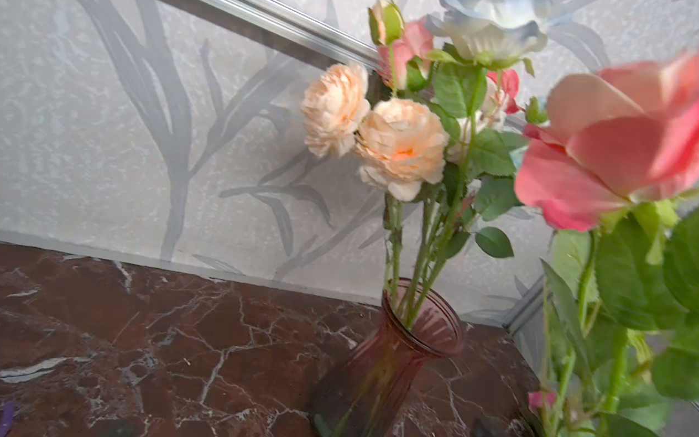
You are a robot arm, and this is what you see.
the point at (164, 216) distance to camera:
560mm.
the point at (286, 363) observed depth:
540mm.
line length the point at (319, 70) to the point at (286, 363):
398mm.
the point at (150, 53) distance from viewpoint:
440mm.
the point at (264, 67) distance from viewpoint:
494mm.
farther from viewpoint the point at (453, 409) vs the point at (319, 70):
The point at (453, 409).
